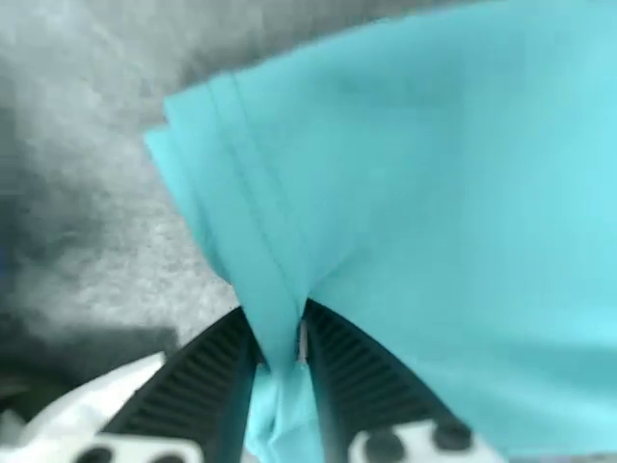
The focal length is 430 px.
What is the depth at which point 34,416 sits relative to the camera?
13.7 cm

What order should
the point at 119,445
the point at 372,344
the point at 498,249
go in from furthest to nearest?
1. the point at 498,249
2. the point at 372,344
3. the point at 119,445

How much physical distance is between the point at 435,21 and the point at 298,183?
55 mm

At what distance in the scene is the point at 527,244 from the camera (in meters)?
0.131

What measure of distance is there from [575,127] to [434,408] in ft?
0.287

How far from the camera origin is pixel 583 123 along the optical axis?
0.393 feet

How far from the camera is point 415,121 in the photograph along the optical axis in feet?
0.397

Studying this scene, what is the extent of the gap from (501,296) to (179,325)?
106 millimetres

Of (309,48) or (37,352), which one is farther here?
(37,352)

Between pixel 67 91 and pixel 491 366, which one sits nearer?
pixel 67 91

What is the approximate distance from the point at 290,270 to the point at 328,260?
0.012 meters

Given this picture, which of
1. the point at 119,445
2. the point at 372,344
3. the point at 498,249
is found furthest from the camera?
the point at 498,249

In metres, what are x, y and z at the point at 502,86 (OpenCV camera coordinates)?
(0.052, -0.039, 0.117)

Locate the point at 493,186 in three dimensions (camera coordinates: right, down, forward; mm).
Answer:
(54, -13, 126)

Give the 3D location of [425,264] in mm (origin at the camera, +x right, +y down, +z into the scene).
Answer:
(37, 10, 134)

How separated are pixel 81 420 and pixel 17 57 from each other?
0.105 meters

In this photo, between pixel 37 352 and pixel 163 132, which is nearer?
pixel 163 132

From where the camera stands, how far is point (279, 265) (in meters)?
0.131

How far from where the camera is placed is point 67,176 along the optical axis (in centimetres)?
13.0

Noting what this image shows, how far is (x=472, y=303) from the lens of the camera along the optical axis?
138mm

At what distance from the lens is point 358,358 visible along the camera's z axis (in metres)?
0.102

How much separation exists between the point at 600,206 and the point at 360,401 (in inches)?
3.72

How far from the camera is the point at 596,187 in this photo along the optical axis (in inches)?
4.95
